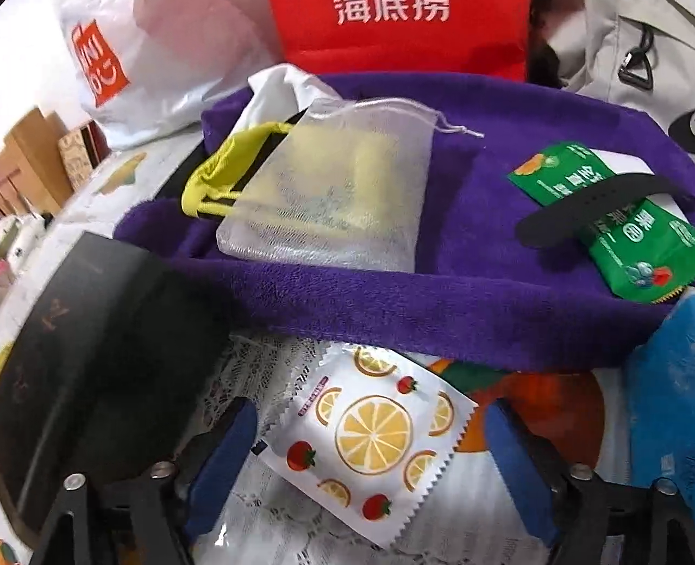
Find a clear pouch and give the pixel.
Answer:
[331, 197]

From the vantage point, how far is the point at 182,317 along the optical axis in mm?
113

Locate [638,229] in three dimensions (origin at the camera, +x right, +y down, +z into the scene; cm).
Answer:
(12.9, -2.8, 10.6)

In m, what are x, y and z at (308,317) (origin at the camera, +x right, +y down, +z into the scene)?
(-0.014, 0.013, 0.122)

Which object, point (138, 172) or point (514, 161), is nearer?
point (514, 161)

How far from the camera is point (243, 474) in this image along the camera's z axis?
0.363 feet

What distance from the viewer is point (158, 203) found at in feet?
0.552

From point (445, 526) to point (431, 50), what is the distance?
0.316 meters

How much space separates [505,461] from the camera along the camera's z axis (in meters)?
0.083

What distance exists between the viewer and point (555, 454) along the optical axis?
2.71 inches

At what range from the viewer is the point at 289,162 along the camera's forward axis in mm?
155

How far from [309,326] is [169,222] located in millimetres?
112

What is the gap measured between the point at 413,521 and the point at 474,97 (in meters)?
0.272

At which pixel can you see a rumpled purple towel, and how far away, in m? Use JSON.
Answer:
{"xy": [418, 300], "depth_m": 0.104}

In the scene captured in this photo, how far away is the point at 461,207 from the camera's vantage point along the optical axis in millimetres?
168

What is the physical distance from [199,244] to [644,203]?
0.757 ft

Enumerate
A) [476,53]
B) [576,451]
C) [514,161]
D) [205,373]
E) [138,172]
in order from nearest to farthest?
[576,451], [205,373], [514,161], [476,53], [138,172]

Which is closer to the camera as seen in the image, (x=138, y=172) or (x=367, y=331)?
(x=367, y=331)

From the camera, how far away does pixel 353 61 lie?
10.29 inches
